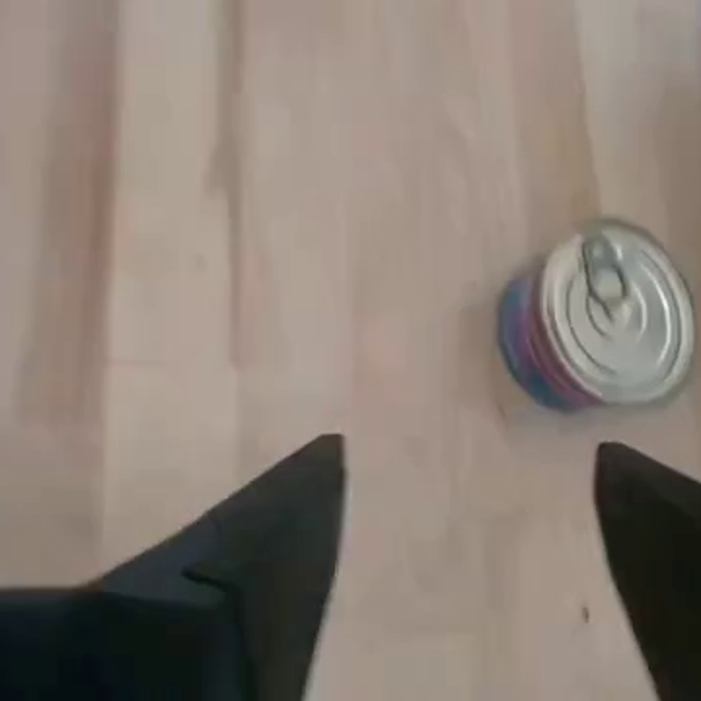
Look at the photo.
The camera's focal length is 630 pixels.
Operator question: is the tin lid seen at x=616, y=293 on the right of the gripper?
yes
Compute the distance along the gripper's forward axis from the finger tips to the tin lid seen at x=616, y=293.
6.9 inches
